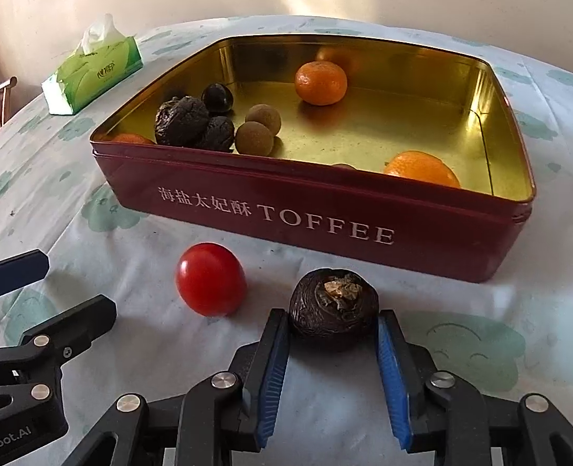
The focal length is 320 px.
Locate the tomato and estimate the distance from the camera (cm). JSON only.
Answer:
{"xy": [209, 277], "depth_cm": 12.2}

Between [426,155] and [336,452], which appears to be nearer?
[336,452]

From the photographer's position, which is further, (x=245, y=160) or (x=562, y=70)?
(x=562, y=70)

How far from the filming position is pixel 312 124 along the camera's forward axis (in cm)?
22.7

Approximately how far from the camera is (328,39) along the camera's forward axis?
0.765 feet

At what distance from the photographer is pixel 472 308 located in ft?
0.402

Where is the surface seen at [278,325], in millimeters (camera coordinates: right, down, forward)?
(-3, 31, 106)

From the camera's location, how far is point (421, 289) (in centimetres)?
13.3

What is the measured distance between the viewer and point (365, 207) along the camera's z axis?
122mm

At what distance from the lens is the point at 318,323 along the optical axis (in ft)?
0.360

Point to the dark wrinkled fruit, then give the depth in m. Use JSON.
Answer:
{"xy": [333, 308], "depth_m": 0.110}

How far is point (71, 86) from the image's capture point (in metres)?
0.315

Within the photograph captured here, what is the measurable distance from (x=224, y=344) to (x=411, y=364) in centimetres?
7.9

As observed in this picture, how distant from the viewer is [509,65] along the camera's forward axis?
306 mm

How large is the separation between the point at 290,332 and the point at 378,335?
3.3cm

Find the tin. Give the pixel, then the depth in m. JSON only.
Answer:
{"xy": [322, 221], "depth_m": 0.136}

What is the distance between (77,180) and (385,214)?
245mm

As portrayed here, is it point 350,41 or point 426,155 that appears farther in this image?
point 350,41

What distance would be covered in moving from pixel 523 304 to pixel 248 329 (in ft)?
0.414

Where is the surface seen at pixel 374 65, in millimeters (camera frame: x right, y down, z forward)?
(69, -139, 236)
